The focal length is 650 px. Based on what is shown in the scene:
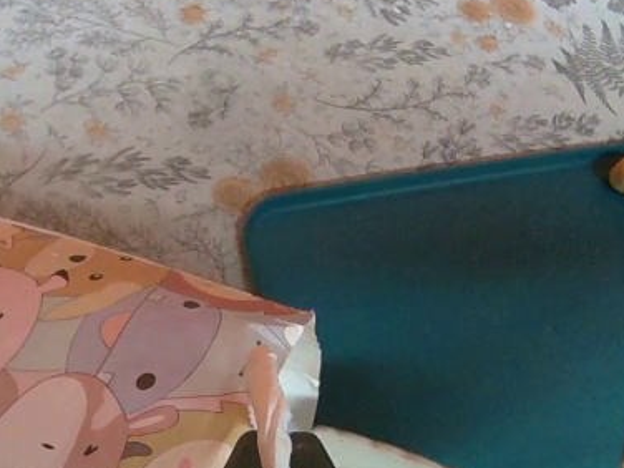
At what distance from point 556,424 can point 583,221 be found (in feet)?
0.514

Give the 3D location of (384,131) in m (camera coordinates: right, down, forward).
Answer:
(0.054, -0.077, 0.495)

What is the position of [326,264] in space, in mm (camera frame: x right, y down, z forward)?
(9, 20, 428)

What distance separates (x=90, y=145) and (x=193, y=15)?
0.473ft

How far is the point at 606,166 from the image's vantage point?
0.521 meters

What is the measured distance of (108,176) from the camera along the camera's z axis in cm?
42.5

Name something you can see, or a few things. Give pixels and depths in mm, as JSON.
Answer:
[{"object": "flat teal tray", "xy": [480, 324], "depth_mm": 434}]

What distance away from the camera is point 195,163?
44.5 centimetres

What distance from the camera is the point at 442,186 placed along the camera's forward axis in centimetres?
47.8

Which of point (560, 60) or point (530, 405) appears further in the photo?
point (560, 60)

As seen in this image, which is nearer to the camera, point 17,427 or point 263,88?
point 17,427

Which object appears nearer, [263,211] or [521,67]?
[263,211]

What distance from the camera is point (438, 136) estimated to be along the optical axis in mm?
504

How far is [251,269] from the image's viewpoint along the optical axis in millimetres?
415

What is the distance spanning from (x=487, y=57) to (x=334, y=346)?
296 mm

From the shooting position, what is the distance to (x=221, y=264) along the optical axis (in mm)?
416

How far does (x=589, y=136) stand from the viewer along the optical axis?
54.0 cm

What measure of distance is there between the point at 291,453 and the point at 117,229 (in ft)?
1.154
